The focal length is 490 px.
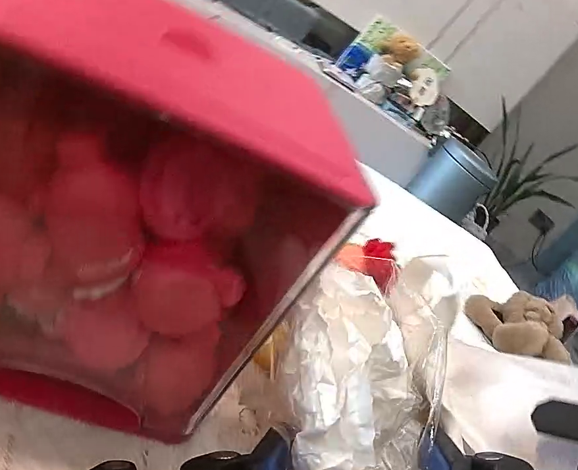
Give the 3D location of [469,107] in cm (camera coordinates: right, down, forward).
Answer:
(76.9, -58.8, 202.9)

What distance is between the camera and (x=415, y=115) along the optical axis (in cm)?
190.7

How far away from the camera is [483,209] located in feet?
5.995

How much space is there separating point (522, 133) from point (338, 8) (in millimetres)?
1023

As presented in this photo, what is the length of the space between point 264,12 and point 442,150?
2.930 feet

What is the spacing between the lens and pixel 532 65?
75.37 inches

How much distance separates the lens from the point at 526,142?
2111mm

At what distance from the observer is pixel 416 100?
190.4 centimetres

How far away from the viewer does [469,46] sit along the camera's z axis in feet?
6.161

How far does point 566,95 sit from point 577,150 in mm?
310

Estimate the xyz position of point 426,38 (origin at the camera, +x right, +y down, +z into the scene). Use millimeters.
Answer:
(531, -826, 1862)

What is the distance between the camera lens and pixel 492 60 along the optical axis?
1.907 m

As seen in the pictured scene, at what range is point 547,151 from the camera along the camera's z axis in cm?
214.0

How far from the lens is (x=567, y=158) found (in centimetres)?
215.8

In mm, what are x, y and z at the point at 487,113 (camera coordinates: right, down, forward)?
(863, -571, 2044)
